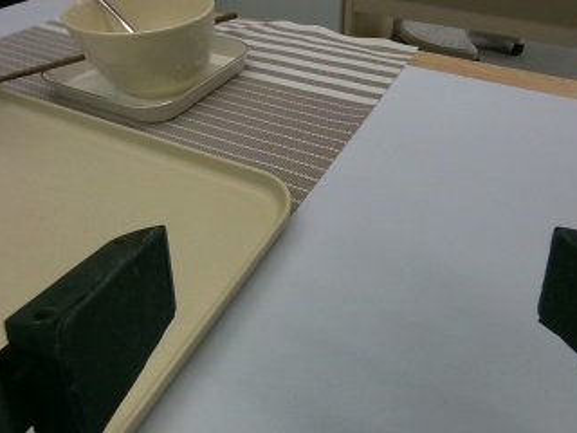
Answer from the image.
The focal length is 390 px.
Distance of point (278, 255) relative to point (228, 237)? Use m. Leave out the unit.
0.032

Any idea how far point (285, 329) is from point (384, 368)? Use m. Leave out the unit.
0.050

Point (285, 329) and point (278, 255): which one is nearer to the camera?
point (285, 329)

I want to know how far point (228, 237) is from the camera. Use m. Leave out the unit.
0.232

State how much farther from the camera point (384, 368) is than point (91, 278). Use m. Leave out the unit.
0.102

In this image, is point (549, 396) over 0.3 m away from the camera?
no

